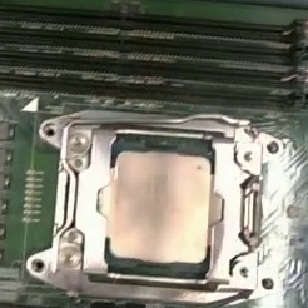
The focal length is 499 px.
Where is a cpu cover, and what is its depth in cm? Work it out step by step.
Pixel: (79, 206)
Endpoints: (56, 198), (261, 214)
Size in pixels = sqrt((261 - 56)^2 + (214 - 198)^2) = 206 px
Physical size ≈ 8.3 cm
Distance = focal length * physical size / size in pixels = 499 * 8.3 / 206 = 20.1 cm
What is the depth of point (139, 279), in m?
0.197
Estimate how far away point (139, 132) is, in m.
0.205
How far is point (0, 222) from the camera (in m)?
0.203
